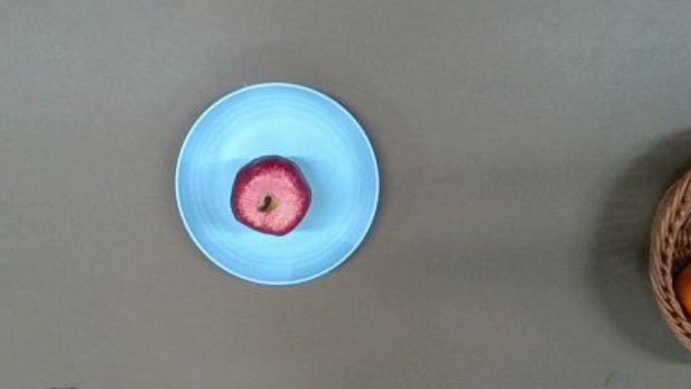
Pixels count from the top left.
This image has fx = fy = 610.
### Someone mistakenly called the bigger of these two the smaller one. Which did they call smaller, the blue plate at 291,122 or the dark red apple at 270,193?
The blue plate

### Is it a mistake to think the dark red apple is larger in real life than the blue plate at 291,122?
Yes

